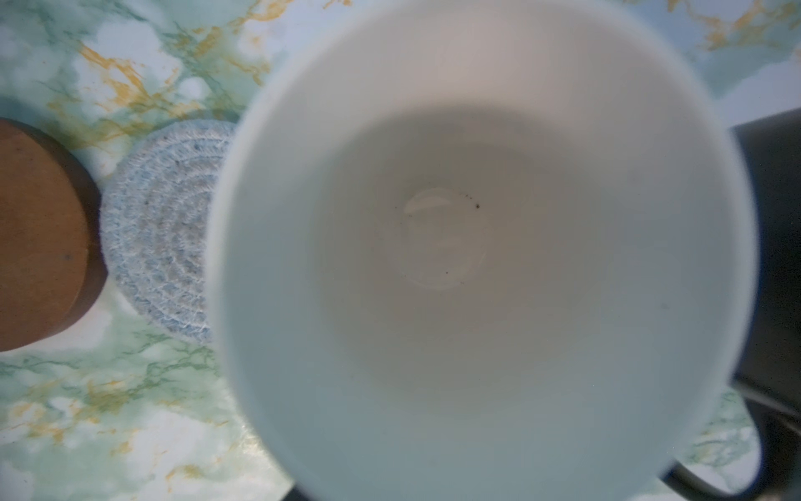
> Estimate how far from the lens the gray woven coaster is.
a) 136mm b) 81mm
a
